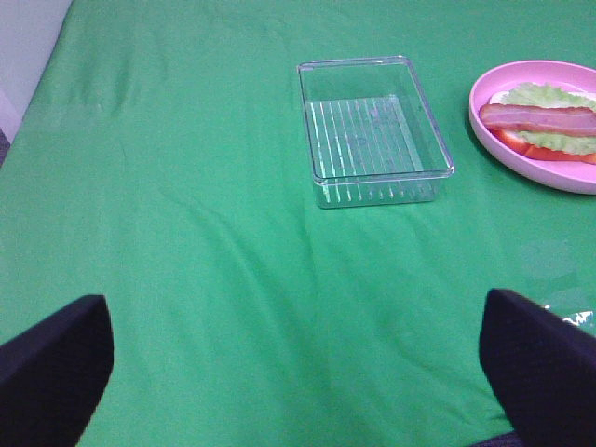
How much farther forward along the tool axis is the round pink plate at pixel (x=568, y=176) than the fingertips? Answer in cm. Estimated 32.3 centimetres.
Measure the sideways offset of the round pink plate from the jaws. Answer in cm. 26.7 centimetres right to line up with the round pink plate.
